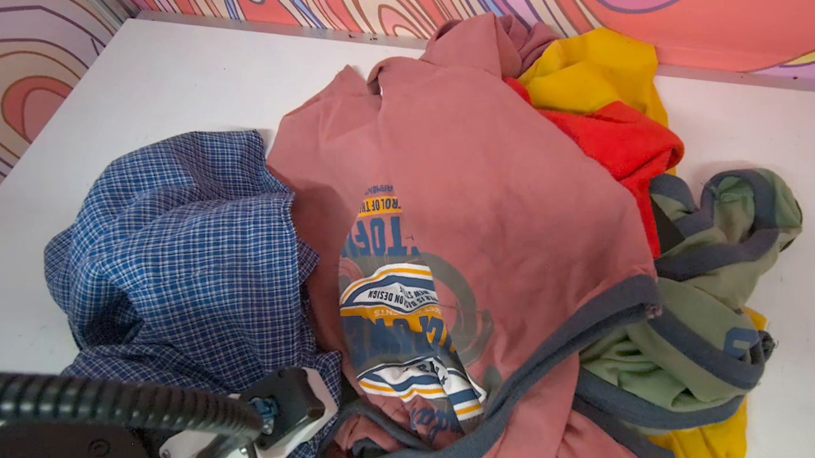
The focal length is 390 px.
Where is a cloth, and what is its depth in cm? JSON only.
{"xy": [181, 264], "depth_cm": 29.5}
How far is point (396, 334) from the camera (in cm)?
29.8
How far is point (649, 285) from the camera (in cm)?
21.1
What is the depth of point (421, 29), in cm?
50.3
